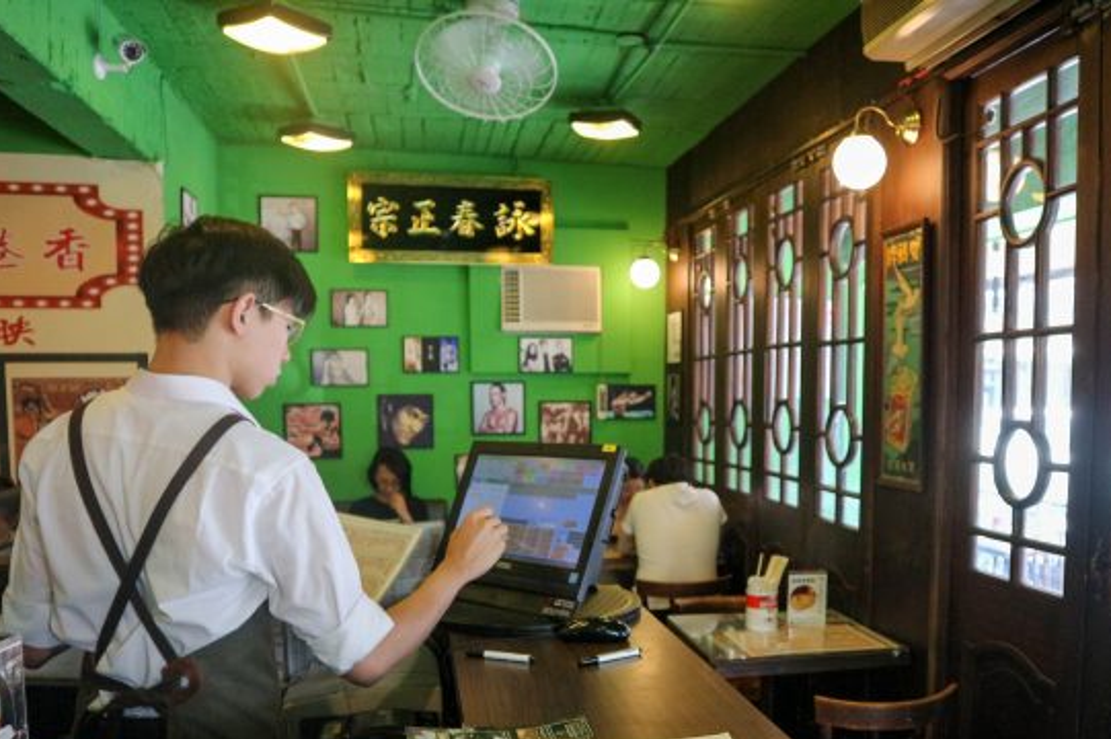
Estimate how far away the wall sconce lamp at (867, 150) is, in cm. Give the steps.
Edge pixels: (916, 110), (843, 189)
Actual span ≈ 34.3 cm
Span in pixels = √((916 - 843)² + (189 - 110)²) = 108 px
Focal length ≈ 1020 px
Distance from the camera = focal length × actual span / span in pixels = 1020 × 34.3 / 108 = 323.9 cm
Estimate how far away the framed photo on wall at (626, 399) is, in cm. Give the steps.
Edge pixels: (595, 401), (657, 402)
Actual span ≈ 40.1 cm
Span in pixels = √((657 - 595)² + (402 - 401)²) = 62 px
Distance from the camera = focal length × actual span / span in pixels = 1020 × 40.1 / 62 = 659.7 cm
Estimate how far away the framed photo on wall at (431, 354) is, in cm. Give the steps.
Edge pixels: (402, 354), (460, 354)
Actual span ≈ 35.9 cm
Span in pixels = 460 - 402 = 58 px
Distance from the camera = focal length × actual span / span in pixels = 1020 × 35.9 / 58 = 631.3 cm
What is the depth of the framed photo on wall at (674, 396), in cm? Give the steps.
Edge pixels: (675, 371), (673, 421)
Actual span ≈ 31.8 cm
Span in pixels = √((675 - 673)² + (421 - 371)²) = 50 px
Distance from the camera = focal length × actual span / span in pixels = 1020 × 31.8 / 50 = 648.7 cm
